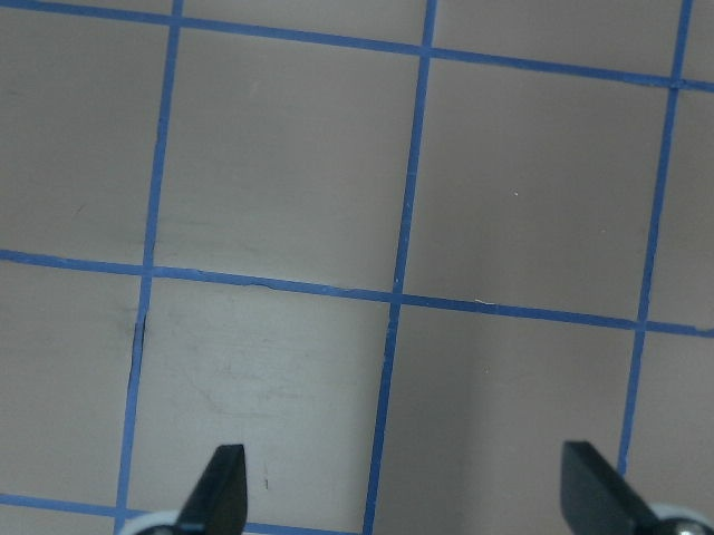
Operator: What margin of depth does the surface at [653, 118] have over the surface at [600, 483] in mm? Answer in a sentence.
Robot: The difference in camera distance, the surface at [653, 118] minus the surface at [600, 483], is 379 mm.
Operator: How far away from the viewer does the surface at [318, 243] sit in mm? Answer in a sentence.
Robot: The photo places the surface at [318, 243] at a depth of 497 mm.
Operator: What's the spatial distance between the surface at [647, 159] and the surface at [653, 118] in mm? Answer in a sentence.
Robot: The distance from the surface at [647, 159] to the surface at [653, 118] is 40 mm.
Operator: How far away from the viewer does the surface at [344, 122] sit in mm? Answer in a sentence.
Robot: The camera depth at the surface at [344, 122] is 495 mm.
Operator: Estimate depth: the surface at [278, 476]. Measure in mm. Answer in a sentence.
Robot: The surface at [278, 476] lies at roughly 502 mm from the camera.
